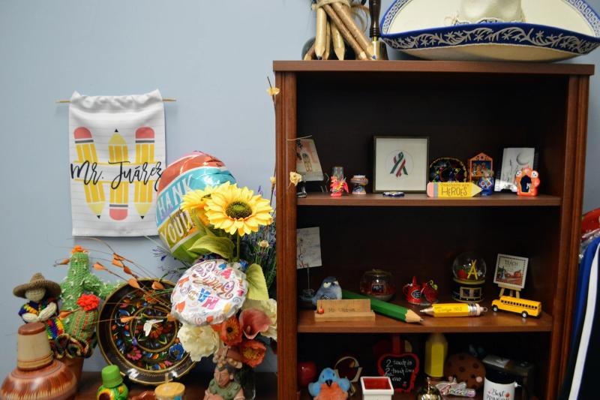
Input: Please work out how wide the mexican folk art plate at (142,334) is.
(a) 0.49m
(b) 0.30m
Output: (b) 0.30m
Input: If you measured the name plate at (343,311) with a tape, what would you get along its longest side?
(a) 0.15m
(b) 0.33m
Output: (a) 0.15m
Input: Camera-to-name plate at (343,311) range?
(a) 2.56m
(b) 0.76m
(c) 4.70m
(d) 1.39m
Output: (d) 1.39m
